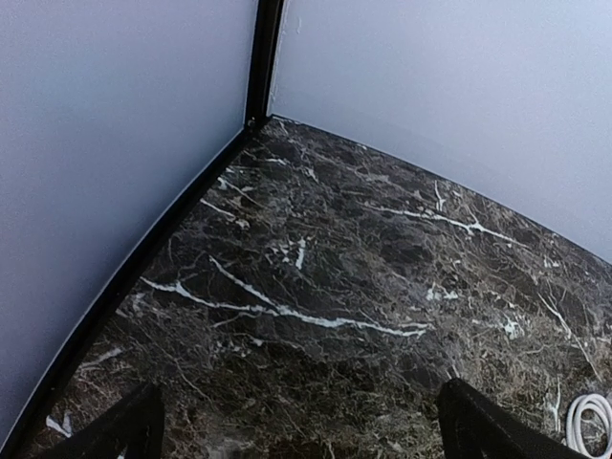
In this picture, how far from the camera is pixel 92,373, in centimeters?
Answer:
Roughly 21.9 centimeters.
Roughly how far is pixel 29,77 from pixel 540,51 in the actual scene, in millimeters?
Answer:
Best guess: 567 millimeters.
